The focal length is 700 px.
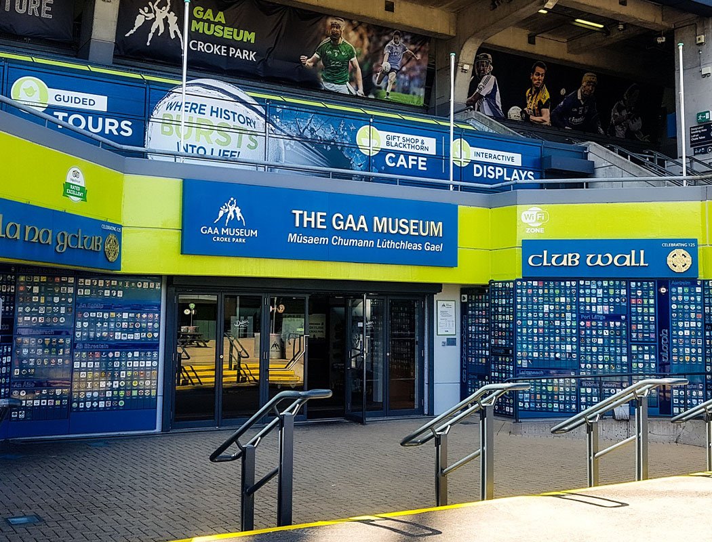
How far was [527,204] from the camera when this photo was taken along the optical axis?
40.5ft

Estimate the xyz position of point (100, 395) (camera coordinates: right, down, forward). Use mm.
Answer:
(-3736, 1826, 10172)

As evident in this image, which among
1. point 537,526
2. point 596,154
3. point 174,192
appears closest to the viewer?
point 537,526

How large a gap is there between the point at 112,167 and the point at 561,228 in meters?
7.44

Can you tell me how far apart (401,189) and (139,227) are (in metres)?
4.47

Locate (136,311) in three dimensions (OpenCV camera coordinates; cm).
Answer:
(-331, 62, 1053)

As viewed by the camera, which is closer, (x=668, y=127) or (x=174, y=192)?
(x=174, y=192)

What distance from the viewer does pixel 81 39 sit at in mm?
16547

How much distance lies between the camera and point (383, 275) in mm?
11961

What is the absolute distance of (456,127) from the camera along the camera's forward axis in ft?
57.6

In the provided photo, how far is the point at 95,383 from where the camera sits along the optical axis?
33.3 feet

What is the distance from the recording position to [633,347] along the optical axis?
38.5 ft

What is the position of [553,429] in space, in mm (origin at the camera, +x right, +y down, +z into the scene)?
(1941, 1555, 6844)

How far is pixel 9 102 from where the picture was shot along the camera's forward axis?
8.14 meters

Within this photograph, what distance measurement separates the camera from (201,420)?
10875 millimetres

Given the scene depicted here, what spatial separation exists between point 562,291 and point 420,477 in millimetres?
5433

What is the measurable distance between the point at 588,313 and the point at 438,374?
2.91 metres

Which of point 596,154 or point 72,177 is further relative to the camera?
point 596,154

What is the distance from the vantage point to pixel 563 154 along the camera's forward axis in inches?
738

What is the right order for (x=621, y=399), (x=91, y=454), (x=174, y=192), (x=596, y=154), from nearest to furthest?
(x=621, y=399), (x=91, y=454), (x=174, y=192), (x=596, y=154)

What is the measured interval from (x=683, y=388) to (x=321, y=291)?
603cm

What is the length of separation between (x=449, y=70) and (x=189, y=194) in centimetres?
1249
